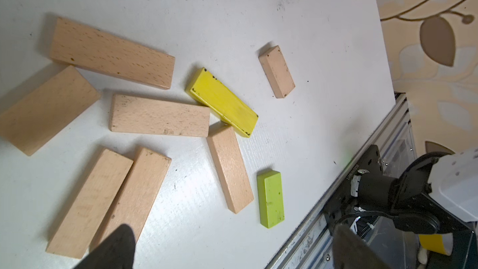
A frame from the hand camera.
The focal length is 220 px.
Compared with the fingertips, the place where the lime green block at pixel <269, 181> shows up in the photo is higher.
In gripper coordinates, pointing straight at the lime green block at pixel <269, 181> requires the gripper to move down.
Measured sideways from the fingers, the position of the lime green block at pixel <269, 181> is 4.4 cm to the right.
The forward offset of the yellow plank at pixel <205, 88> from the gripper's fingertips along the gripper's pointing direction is 14.7 cm.
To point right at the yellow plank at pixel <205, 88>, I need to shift 2.8 cm to the left and 0.5 cm up.
